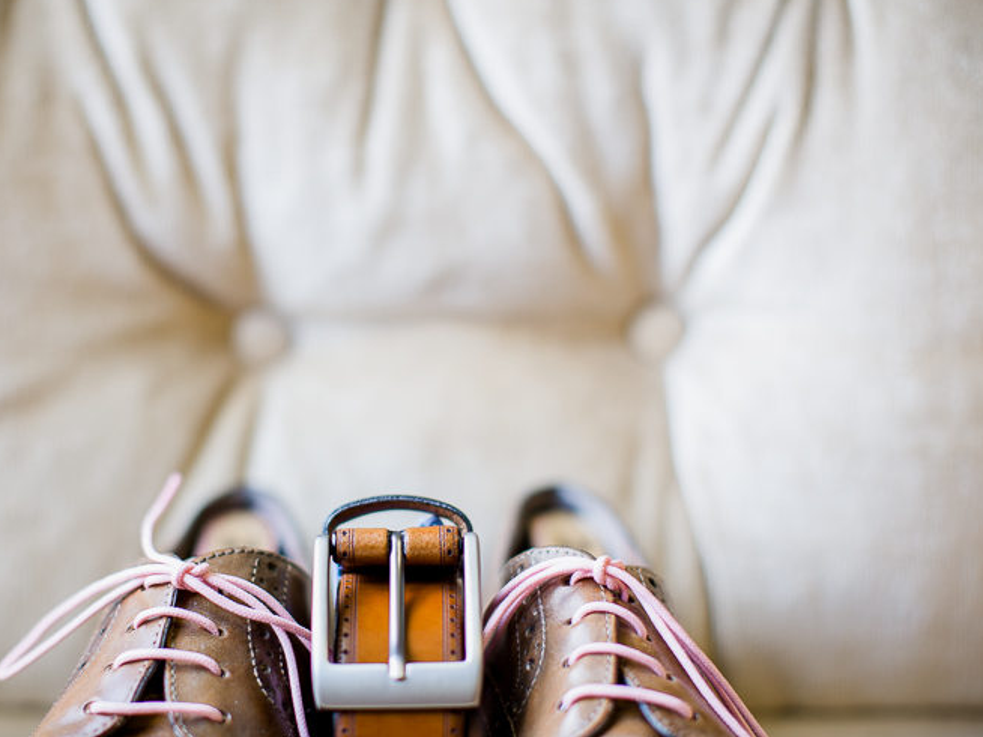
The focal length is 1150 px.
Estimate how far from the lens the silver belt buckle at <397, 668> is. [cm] I'd estimate 30.4 centimetres.
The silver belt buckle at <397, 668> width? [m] 0.045 metres, roughly.
